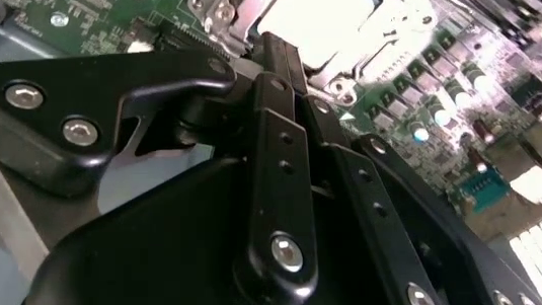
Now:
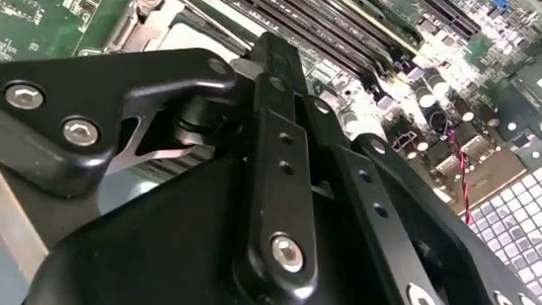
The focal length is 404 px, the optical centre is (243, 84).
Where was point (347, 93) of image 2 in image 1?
[477, 47]
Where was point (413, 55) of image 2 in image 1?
out of view
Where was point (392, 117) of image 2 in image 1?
[522, 75]
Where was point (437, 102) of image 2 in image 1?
out of view
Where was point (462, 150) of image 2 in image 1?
out of view
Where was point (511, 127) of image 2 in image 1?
out of view
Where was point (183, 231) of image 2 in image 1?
on the gripper
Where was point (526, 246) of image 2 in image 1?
out of view
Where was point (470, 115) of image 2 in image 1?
out of view
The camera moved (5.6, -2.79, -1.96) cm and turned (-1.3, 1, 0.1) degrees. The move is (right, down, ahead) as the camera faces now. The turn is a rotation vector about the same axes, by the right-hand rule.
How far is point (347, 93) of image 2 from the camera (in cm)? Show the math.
Match in image 1: (477, 47)
Lens distortion: small
With the camera's turn undone = (477, 47) rotated by (1.3, -1, -0.1) degrees = (468, 38)
Parallax in x = 468 − 347 = 121 px
Pixels from centre = 468 − 243 = 225 px
Depth = (focal length × move right − pixels from centre × move ahead) / parallax = (404 × 5.6 − 225 × (-1.96)) / 121 = (2262.4 − (-441)) / 121 = 2703.4 / 121 = 22.3 cm
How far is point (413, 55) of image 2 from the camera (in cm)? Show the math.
Match in image 1: out of view, so can't triangulate
Estimated depth ≈ 18.9 cm
